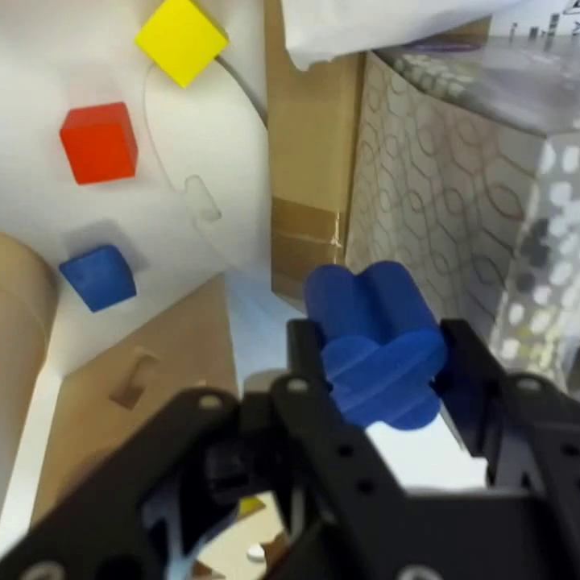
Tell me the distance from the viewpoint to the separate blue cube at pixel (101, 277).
33.0 centimeters
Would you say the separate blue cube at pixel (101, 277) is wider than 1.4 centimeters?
yes
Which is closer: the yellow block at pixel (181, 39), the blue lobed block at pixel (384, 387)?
the blue lobed block
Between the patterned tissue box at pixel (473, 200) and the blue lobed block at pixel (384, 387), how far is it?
6.5 centimeters
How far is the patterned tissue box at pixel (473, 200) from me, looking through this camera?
17.8 centimeters
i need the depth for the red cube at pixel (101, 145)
27.7 centimeters
